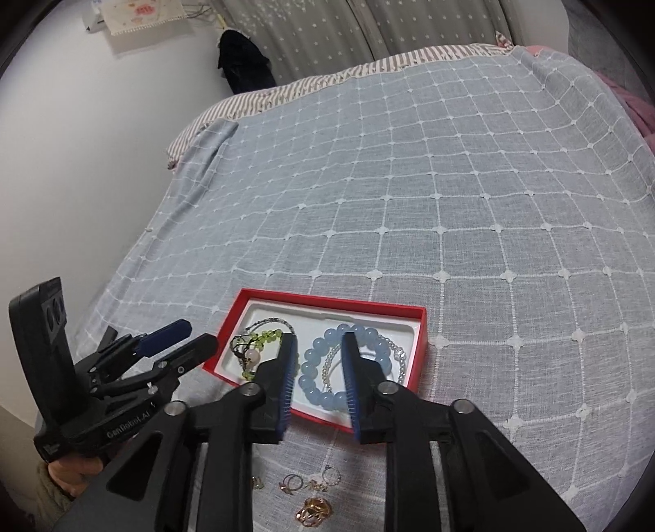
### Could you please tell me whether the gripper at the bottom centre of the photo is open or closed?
It is open.

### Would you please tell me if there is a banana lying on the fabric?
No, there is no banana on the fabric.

### Point (524,249) further away than point (461,185)?
Nope.

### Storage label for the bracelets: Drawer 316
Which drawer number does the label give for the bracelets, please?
Drawer 316.

### Which is nearer to the camera, would you say: the grey-blue checked cover at (450,204) or the red jewelry box at (327,302)?
The red jewelry box is the nearer one.

### How far is the red jewelry box at (327,302) to the grey-blue checked cover at (450,204) (centimeters)?
Around 22.6 centimetres, point to point.

### which is nearer, point (244,243) or point (418,303)
Looks like point (418,303).

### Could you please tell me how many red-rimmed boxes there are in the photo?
Just one.

